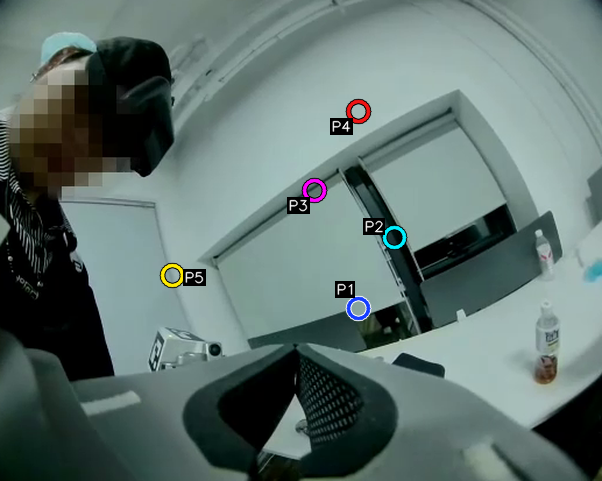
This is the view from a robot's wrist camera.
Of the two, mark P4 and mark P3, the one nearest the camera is mark P4.
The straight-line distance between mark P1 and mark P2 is 46.7 cm.
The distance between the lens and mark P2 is 96.1 cm.
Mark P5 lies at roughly 111.8 cm from the camera.
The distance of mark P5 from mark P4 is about 160.3 cm.
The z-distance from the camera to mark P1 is 94.7 cm.
